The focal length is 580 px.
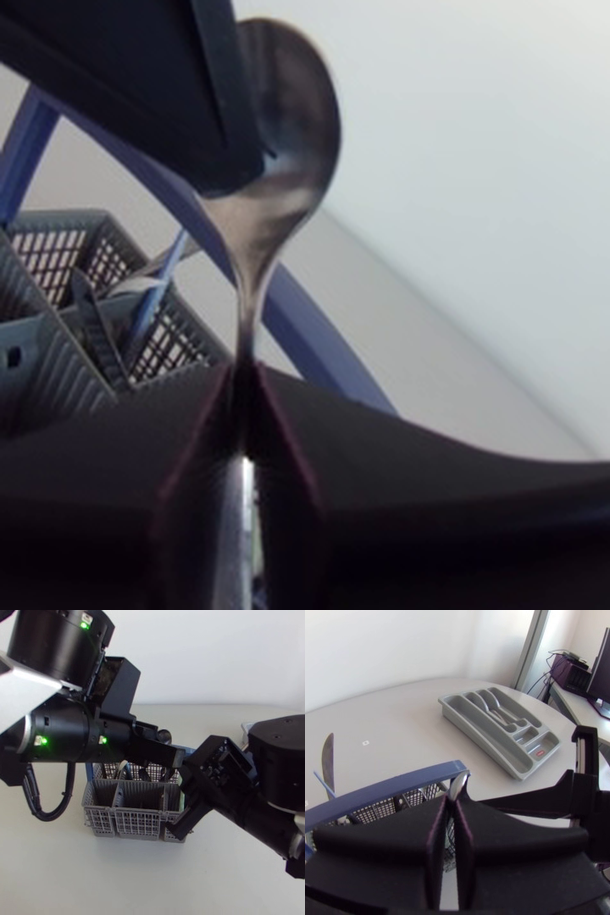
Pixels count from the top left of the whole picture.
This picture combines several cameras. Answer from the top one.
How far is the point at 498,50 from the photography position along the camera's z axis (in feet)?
2.09

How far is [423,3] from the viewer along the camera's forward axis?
2.168 feet

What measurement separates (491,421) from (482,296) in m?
0.18

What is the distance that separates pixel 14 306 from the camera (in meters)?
0.27

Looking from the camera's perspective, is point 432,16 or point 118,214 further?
point 432,16

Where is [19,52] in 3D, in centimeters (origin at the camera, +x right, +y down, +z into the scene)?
(-3.7, -3.2, 6.3)

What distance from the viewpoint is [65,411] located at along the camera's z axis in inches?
9.98

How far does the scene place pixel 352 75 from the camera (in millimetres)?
733

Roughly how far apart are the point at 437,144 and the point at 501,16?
0.18 metres

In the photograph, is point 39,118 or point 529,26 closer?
point 39,118

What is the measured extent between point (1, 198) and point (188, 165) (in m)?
0.20

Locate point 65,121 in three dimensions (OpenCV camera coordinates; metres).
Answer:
(-0.275, -0.207, 0.606)

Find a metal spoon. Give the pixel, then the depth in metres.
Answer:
[285, 116], 0.095 metres

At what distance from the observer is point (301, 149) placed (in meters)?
0.10

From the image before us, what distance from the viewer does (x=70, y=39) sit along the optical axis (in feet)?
0.21

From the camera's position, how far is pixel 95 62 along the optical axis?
0.229ft

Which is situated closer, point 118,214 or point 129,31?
point 129,31

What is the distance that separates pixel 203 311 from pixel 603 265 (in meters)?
0.48
